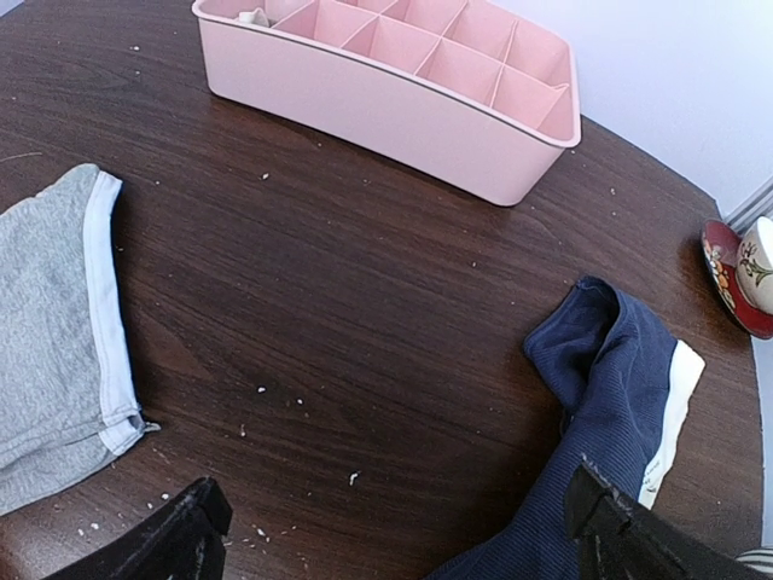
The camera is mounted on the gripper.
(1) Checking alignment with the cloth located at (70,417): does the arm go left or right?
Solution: For the cloth located at (70,417), it's left.
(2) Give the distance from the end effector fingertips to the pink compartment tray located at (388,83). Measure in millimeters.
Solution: I estimate 242 millimeters.
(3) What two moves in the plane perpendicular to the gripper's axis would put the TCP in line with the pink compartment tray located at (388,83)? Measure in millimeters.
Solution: You'd move 5 millimeters to the left and 110 millimeters up.
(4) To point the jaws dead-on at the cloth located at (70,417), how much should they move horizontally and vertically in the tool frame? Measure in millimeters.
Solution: To line the gripper up with the cloth located at (70,417) in its own frame, it should move 164 millimeters to the left and 35 millimeters down.
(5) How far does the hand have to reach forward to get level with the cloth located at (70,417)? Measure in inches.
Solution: Looks like 2.1 inches.
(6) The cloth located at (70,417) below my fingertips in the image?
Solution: No.
